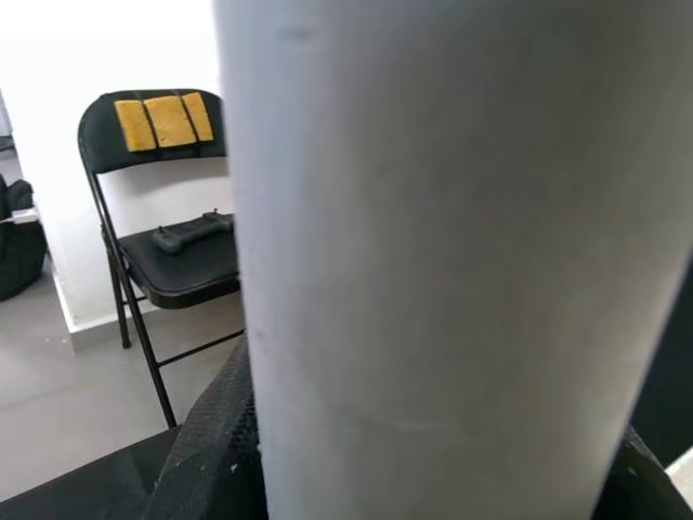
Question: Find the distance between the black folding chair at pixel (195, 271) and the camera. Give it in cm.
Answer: 91.3 centimeters

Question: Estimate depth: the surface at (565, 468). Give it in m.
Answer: 0.061 meters

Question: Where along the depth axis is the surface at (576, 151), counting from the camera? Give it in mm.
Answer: 45 millimeters

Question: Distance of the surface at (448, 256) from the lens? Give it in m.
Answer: 0.048 meters

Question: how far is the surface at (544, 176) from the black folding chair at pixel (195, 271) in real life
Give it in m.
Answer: 0.931 meters

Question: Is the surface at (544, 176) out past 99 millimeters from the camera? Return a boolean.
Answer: False

